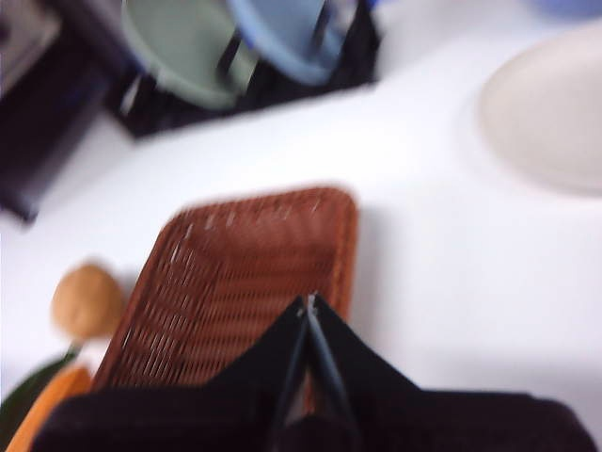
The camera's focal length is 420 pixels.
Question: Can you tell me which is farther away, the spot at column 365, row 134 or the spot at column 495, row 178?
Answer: The spot at column 365, row 134.

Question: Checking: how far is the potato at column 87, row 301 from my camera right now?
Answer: 38.3 cm.

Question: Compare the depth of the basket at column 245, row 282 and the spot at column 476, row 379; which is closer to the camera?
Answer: The spot at column 476, row 379.

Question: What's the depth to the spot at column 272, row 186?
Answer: 48.9 cm.

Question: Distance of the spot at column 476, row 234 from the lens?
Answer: 34.7 cm.

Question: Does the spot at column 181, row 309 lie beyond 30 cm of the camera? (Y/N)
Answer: Y.

